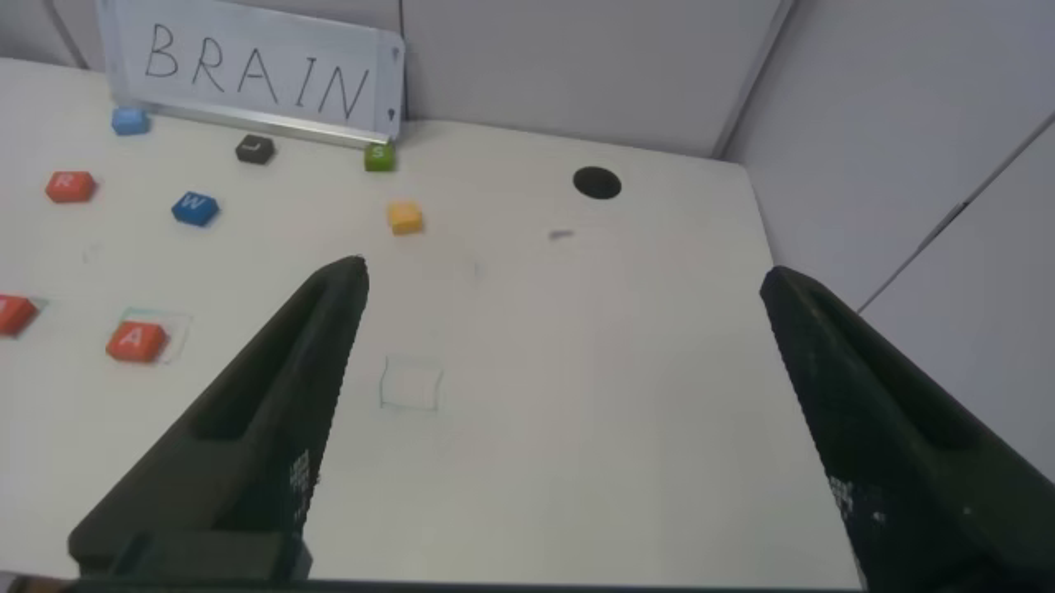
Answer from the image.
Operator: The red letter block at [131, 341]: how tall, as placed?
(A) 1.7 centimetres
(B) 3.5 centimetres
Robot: (A) 1.7 centimetres
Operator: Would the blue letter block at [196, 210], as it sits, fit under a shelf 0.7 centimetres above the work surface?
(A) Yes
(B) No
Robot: (B) No
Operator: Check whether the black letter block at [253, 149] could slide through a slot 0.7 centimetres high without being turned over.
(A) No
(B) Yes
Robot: (A) No
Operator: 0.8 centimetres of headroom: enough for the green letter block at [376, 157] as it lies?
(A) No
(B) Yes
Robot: (A) No
